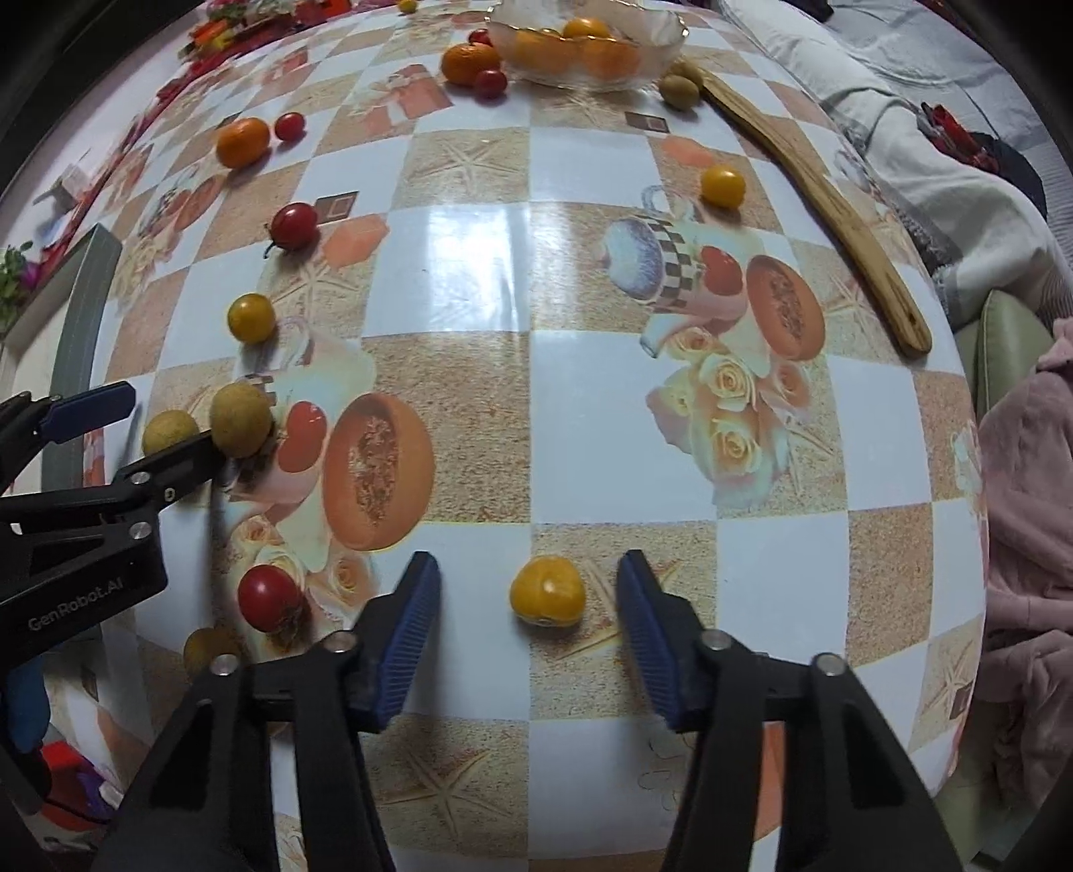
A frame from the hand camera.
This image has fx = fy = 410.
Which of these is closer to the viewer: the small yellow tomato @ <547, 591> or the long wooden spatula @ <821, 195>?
The small yellow tomato.
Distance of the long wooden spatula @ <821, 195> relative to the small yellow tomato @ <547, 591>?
Approx. 0.238 m.
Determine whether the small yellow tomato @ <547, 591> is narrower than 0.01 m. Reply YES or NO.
NO.
